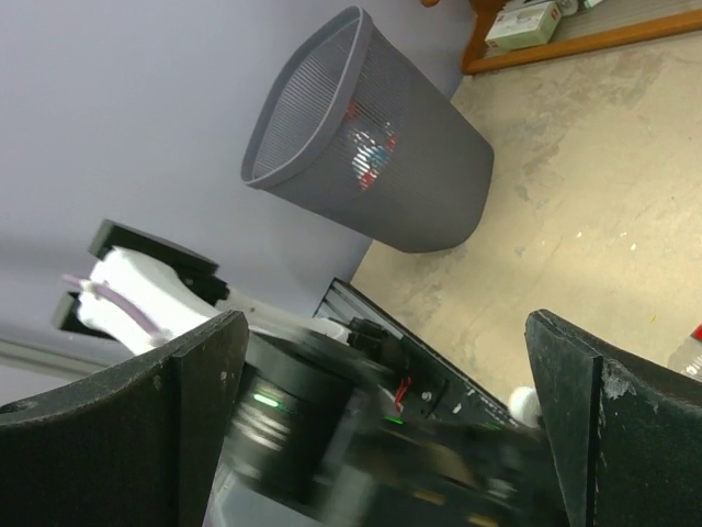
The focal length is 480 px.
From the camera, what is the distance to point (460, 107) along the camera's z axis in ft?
2.841

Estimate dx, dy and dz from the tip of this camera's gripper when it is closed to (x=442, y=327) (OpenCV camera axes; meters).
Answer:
(0.124, 0.076, 0.538)

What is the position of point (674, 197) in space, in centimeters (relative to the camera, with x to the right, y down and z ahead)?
(35.2, -7.3, 48.6)

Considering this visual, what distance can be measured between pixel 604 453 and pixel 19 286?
2.738 ft

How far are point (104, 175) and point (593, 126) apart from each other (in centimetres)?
70.1

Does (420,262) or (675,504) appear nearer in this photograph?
(675,504)

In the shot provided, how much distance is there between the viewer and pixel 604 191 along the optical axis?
1.828ft

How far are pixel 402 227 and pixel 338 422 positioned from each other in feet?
1.593

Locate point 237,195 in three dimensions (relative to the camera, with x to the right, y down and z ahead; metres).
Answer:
(-0.191, -0.115, 0.828)

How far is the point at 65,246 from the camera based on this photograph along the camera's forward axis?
740mm

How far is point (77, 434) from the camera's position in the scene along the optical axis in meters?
0.073

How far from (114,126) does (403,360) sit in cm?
54.1

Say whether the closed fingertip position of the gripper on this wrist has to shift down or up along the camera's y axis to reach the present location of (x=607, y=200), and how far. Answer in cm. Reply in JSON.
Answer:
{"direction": "up", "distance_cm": 9.5}

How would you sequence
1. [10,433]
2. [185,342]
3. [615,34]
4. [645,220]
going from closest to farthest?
1. [10,433]
2. [185,342]
3. [645,220]
4. [615,34]

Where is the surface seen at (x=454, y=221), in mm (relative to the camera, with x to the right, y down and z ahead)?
(154, -62, 694)

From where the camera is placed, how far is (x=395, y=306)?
793mm

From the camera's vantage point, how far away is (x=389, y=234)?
0.727m

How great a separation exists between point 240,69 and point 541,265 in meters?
0.551

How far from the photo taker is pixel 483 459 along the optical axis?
23.6 centimetres

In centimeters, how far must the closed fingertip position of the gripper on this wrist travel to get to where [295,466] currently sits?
12.0

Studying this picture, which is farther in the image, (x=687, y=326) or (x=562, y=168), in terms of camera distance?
(x=562, y=168)

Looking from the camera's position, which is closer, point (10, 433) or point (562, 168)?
point (10, 433)

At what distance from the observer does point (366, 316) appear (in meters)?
0.834

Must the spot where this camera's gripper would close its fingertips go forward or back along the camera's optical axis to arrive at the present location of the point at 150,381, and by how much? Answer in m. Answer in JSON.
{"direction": "back", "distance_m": 0.054}

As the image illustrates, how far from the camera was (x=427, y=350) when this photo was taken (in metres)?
0.686

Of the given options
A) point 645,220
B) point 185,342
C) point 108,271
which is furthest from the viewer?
point 645,220

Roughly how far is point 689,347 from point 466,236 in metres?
0.380
